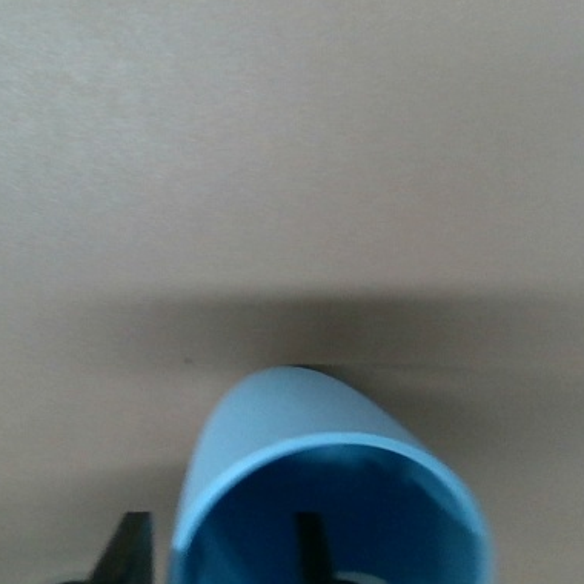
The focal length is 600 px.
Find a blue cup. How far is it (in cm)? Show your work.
Pixel: (292, 444)
Edge pixels: (170, 565), (438, 461)
Size in pixels = √((438 - 170)² + (565 - 461)²) = 287 px
Physical size ≈ 6.6 cm
Depth = focal length · physical size / size in pixels = 600 · 6.6 / 287 = 13.8 cm
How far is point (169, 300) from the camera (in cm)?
22.0
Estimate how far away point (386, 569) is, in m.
0.183
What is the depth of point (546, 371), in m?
0.243
